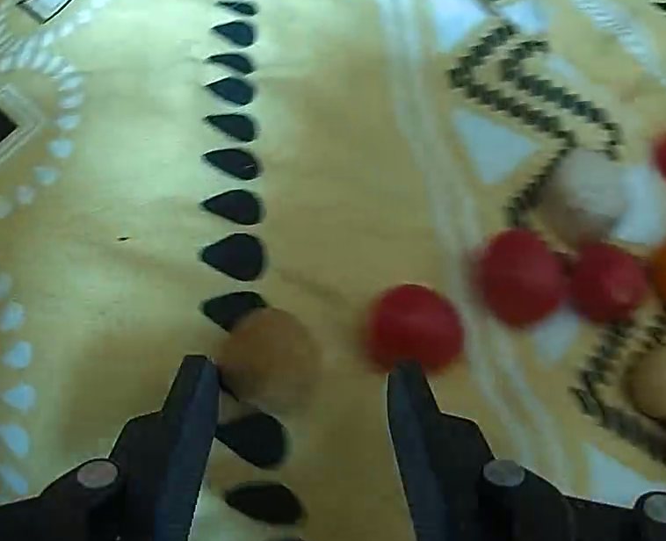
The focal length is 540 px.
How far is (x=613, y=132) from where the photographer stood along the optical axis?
0.203 metres

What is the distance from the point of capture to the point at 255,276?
0.147 metres

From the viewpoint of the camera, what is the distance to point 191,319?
0.445 feet

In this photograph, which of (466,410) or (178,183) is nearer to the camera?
(466,410)

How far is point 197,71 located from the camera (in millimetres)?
188

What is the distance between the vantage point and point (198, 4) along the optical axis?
0.209 meters

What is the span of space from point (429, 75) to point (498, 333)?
0.117 m

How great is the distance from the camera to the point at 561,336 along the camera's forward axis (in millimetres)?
158

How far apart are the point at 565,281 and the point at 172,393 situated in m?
0.130

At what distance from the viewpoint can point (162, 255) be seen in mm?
145

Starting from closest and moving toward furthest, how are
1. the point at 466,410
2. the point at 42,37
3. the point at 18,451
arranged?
the point at 18,451 < the point at 466,410 < the point at 42,37

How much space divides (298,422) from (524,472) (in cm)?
6.3

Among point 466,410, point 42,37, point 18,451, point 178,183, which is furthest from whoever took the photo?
point 42,37

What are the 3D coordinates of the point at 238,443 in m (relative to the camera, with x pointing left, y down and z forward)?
(0.022, 0.041, 0.121)

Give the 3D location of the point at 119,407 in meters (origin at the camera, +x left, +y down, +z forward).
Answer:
(0.050, 0.033, 0.118)

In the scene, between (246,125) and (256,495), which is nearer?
(256,495)

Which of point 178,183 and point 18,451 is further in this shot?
point 178,183

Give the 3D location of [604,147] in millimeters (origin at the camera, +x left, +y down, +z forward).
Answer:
(-114, -49, 201)

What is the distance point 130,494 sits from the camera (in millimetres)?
75

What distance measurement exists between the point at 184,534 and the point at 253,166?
0.390ft

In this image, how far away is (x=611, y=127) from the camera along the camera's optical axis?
203 millimetres

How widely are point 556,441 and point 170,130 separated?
0.153 meters

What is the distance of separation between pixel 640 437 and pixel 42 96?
0.756 feet
